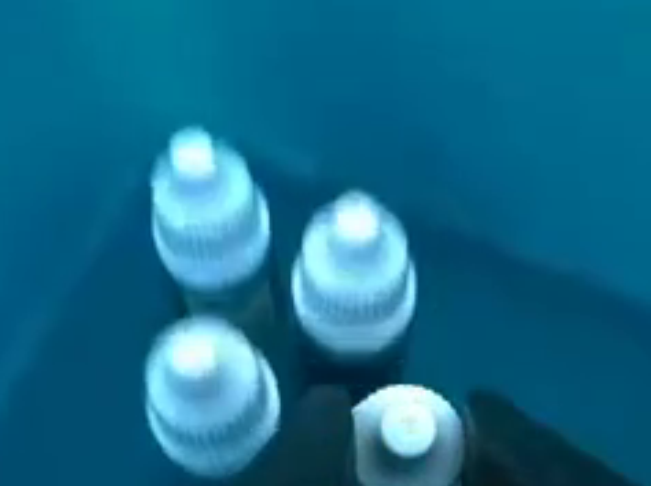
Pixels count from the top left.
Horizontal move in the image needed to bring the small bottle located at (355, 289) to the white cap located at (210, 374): left.
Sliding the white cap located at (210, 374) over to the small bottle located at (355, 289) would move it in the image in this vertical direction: up.
